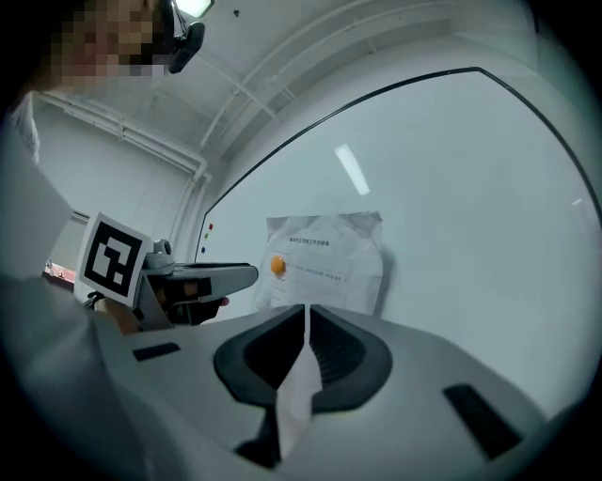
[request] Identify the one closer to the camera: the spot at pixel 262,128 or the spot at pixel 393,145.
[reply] the spot at pixel 393,145
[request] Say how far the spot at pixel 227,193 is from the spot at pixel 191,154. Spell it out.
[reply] one hundred sixty-six centimetres
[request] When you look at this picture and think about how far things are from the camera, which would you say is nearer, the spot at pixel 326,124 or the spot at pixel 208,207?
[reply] the spot at pixel 326,124
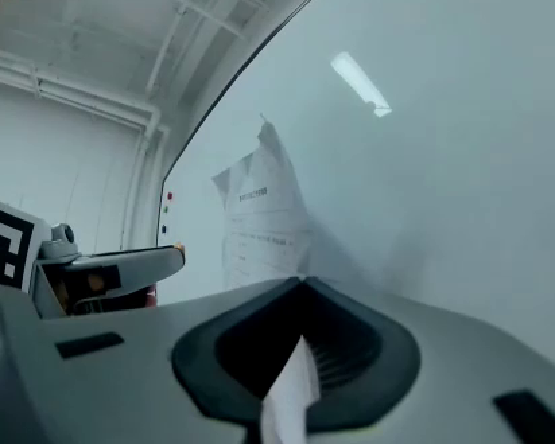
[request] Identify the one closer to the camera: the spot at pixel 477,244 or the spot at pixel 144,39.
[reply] the spot at pixel 477,244
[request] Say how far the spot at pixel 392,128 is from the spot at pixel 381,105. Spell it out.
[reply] two centimetres
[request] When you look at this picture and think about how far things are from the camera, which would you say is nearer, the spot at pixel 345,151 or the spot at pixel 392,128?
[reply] the spot at pixel 392,128
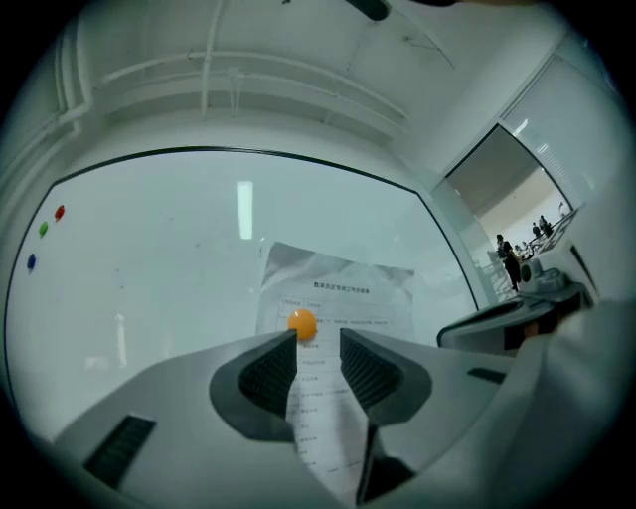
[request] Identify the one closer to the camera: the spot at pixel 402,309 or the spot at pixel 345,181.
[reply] the spot at pixel 402,309
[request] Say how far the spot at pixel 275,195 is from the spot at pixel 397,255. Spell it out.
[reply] twenty-three centimetres
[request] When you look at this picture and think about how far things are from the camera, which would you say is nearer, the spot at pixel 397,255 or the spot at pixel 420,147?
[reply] the spot at pixel 397,255
